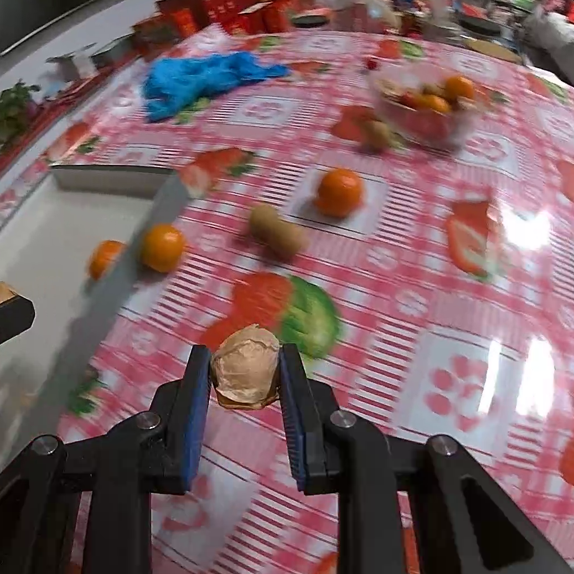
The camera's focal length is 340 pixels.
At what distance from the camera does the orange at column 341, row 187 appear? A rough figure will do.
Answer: 23 cm.
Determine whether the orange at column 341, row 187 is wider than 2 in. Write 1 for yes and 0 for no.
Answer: 0
